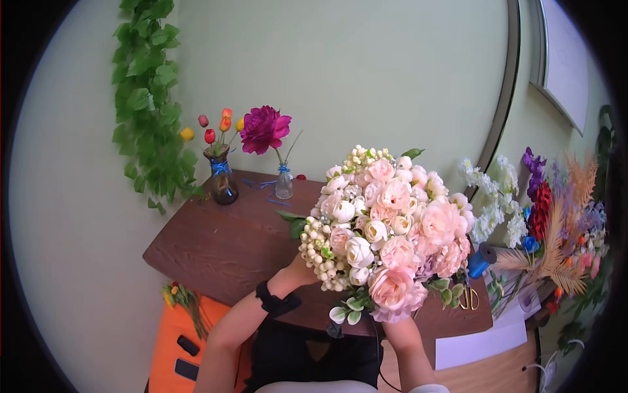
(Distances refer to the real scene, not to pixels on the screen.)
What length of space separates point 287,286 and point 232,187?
1.726ft

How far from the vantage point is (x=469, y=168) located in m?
0.568

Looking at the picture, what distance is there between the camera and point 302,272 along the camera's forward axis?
1.109 ft

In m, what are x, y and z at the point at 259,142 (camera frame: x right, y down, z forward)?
(-0.153, -0.146, 0.507)

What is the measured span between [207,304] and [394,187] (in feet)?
2.880

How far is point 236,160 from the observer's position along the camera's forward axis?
0.905m

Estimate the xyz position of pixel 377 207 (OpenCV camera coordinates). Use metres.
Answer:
(0.071, 0.013, 0.228)

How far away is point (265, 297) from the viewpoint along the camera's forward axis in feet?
0.983

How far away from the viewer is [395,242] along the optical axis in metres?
0.194

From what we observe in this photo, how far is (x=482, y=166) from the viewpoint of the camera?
62.8cm

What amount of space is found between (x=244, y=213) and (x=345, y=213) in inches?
22.22

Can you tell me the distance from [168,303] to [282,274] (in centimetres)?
74.1

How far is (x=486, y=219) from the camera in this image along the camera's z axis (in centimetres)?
56.6

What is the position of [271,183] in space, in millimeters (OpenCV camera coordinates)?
(-190, -54, 821)

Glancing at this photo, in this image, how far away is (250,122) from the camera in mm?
516

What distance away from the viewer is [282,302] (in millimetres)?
326
